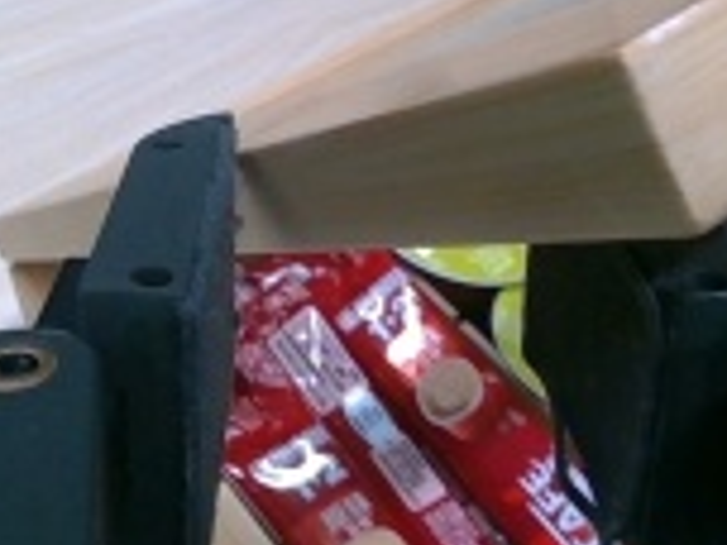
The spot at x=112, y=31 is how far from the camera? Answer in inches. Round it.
The distance between the lens and the spot at x=112, y=31 is 17 inches.

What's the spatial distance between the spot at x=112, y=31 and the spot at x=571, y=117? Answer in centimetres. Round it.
The distance separating the spot at x=112, y=31 and the spot at x=571, y=117 is roughly 39 centimetres.

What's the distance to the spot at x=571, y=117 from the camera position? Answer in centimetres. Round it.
The spot at x=571, y=117 lies at roughly 7 centimetres from the camera.

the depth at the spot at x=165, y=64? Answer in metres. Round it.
The spot at x=165, y=64 appears at a camera distance of 0.42 metres.

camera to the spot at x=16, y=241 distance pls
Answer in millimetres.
In this image, the depth of the spot at x=16, y=241 is roughly 248 millimetres.

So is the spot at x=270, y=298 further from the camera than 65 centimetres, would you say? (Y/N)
N

